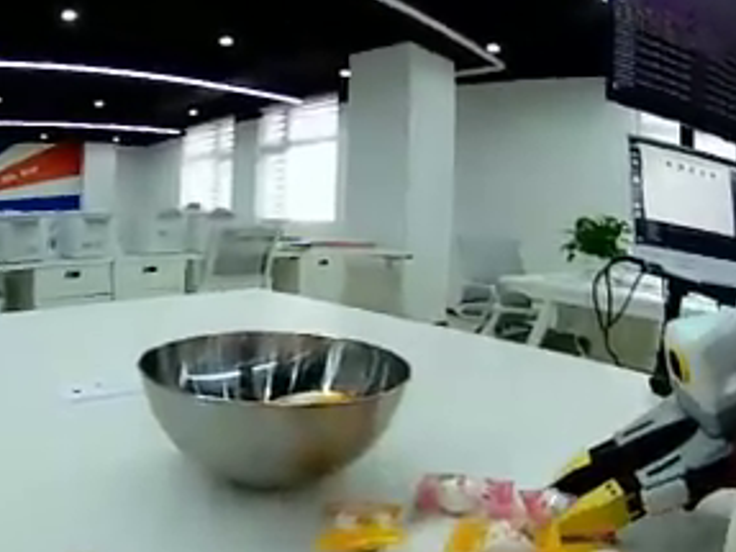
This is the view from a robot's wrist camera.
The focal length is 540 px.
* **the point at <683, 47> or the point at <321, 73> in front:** The point at <683, 47>
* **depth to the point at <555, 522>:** 31.5 cm
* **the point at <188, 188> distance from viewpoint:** 644.3 cm
